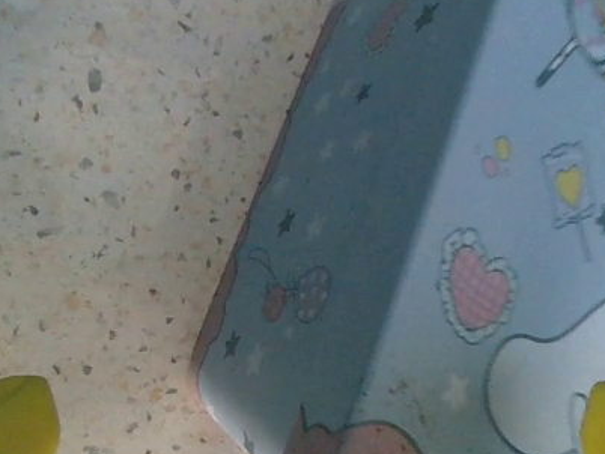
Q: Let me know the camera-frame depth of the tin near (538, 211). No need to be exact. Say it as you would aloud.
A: one hundred three millimetres
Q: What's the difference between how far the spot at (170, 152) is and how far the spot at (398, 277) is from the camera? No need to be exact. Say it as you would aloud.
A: fifty-five millimetres
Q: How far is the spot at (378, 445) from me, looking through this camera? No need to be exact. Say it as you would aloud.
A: ninety millimetres
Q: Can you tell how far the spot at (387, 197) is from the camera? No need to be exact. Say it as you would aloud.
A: one hundred three millimetres
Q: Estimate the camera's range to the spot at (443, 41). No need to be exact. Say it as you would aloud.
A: one hundred seven millimetres
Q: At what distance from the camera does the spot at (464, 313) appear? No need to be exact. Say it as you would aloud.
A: ninety-six millimetres
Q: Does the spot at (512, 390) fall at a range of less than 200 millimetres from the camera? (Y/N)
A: Y
